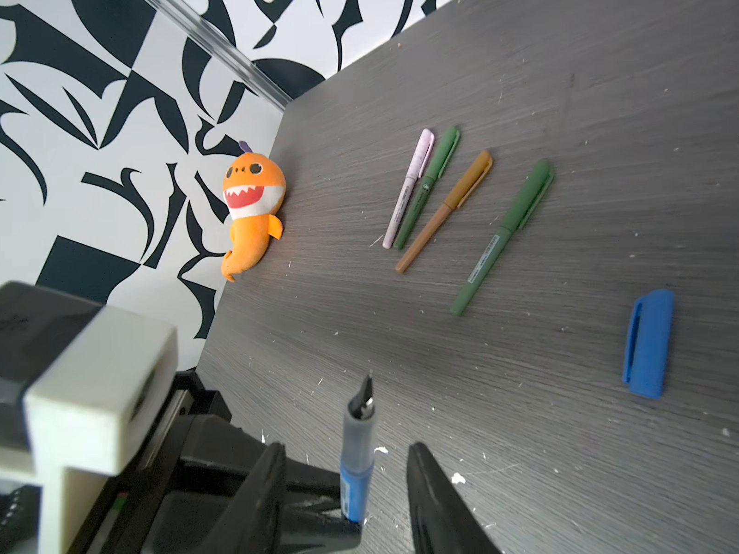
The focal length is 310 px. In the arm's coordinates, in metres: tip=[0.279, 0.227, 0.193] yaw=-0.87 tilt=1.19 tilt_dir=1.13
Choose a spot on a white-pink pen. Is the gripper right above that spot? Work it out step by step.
White-pink pen: at (427, 139)
Spot straight below the gripper: (363, 458)
Gap right in the image ≈ -0.021 m, ignoring height (the point only appears right of the landing spot because of the viewpoint)
Gap up in the image ≈ 0.308 m
Image right, in the arm's axes = (cos(yaw), sin(yaw)) = (cos(-0.87), sin(-0.87)) = (0.645, -0.764)
Image up, in the arm's axes = (-sin(yaw), cos(yaw)) = (0.764, 0.645)
Move = gap right * image right + gap up * image up = -0.021 * (0.645, -0.764) + 0.308 * (0.764, 0.645) = (0.222, 0.215) m
New position = tip + move = (0.279, 0.227) + (0.222, 0.215) = (0.501, 0.442) m
Length of the move = sqrt(0.222^2 + 0.215^2) = 0.309 m
Lined up (within 0.02 m)? 0.309 >= 0.02, so no
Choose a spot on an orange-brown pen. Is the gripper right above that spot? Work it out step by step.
Orange-brown pen: at (480, 168)
Spot straight below the gripper: (363, 458)
Gap right in the image ≈ 0.022 m
Gap up in the image ≈ 0.231 m
Image right, in the arm's axes = (cos(yaw), sin(yaw)) = (cos(-0.87), sin(-0.87)) = (0.645, -0.764)
Image up, in the arm's axes = (-sin(yaw), cos(yaw)) = (0.764, 0.645)
Move = gap right * image right + gap up * image up = 0.022 * (0.645, -0.764) + 0.231 * (0.764, 0.645) = (0.191, 0.132) m
New position = tip + move = (0.279, 0.227) + (0.191, 0.132) = (0.470, 0.359) m
Length of the move = sqrt(0.191^2 + 0.132^2) = 0.232 m
Lined up (within 0.02 m)? 0.232 >= 0.02, so no
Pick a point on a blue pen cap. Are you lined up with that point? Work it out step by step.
Blue pen cap: at (652, 310)
Spot straight below the gripper: (363, 458)
Gap right in the image ≈ 0.085 m
Gap up in the image ≈ 0.071 m
Image right, in the arm's axes = (cos(yaw), sin(yaw)) = (cos(-0.87), sin(-0.87)) = (0.645, -0.764)
Image up, in the arm's axes = (-sin(yaw), cos(yaw)) = (0.764, 0.645)
Move = gap right * image right + gap up * image up = 0.085 * (0.645, -0.764) + 0.071 * (0.764, 0.645) = (0.109, -0.019) m
New position = tip + move = (0.279, 0.227) + (0.109, -0.019) = (0.388, 0.208) m
Length of the move = sqrt(0.109^2 + (-0.019)^2) = 0.111 m
Lined up (within 0.02 m)? 0.111 >= 0.02, so no
